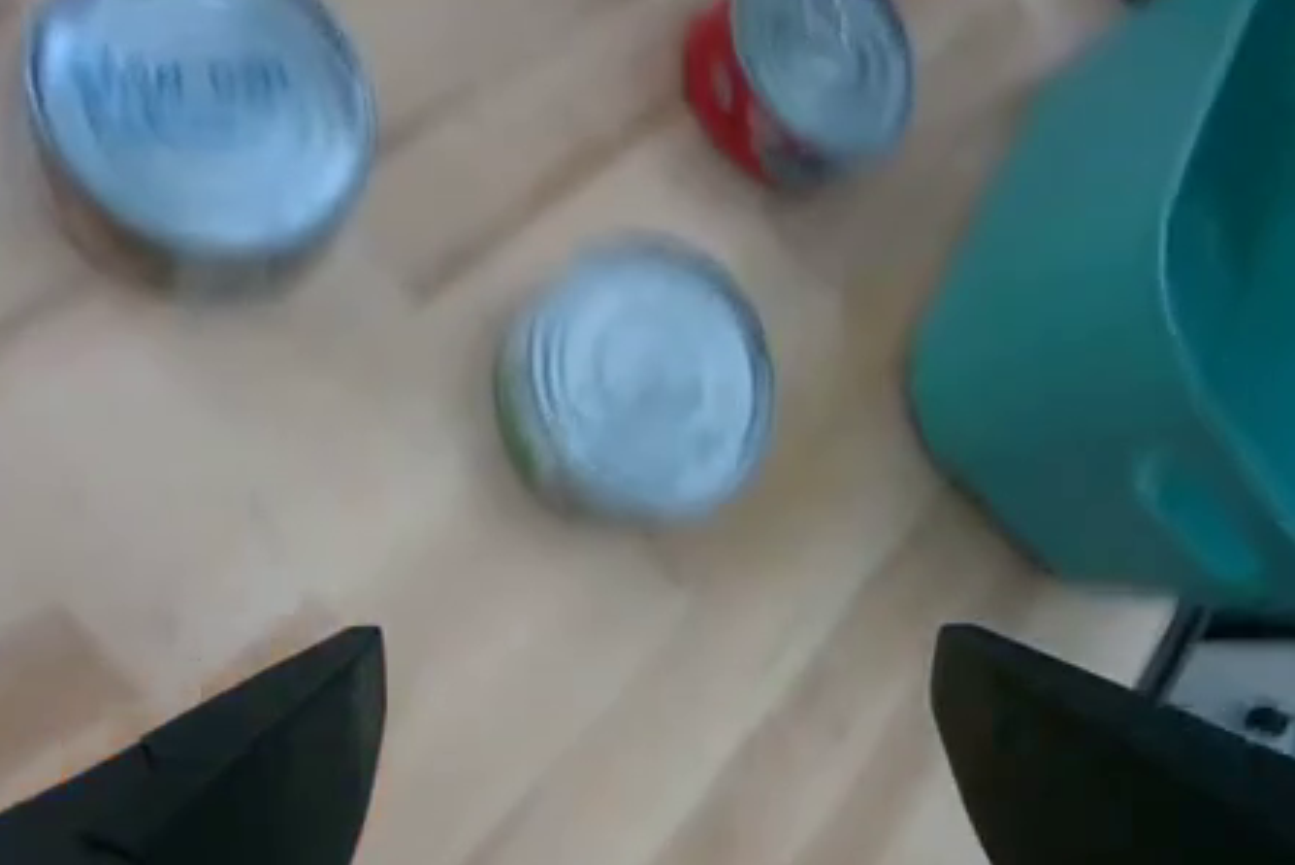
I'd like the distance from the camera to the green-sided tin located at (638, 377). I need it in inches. 11.1 inches.
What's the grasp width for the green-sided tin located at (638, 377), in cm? 8.9 centimetres.
